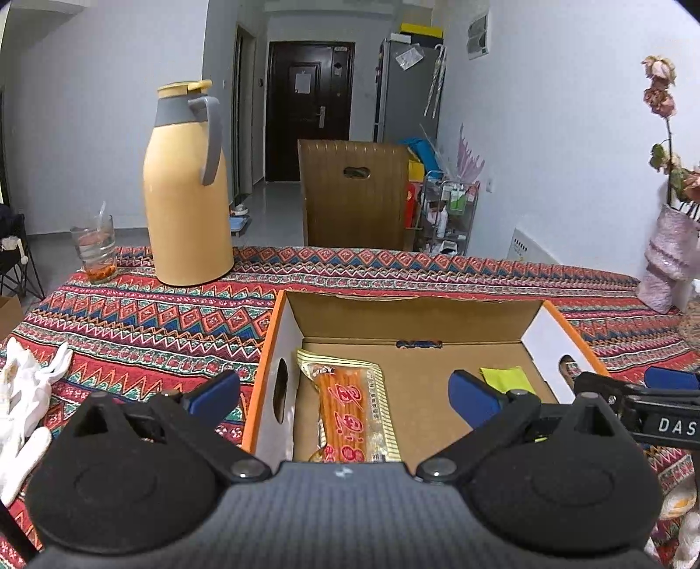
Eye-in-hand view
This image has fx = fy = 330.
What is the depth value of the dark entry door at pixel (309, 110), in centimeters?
410.1cm from the camera.
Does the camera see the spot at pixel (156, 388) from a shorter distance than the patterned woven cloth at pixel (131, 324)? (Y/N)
Y
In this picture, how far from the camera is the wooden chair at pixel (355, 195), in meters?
The wooden chair at pixel (355, 195) sits about 1.079m away.
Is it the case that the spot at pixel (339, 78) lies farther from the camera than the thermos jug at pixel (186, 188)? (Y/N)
Y
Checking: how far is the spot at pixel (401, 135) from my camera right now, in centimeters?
268.5cm.
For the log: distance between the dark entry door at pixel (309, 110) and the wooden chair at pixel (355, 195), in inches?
approx 149.8in
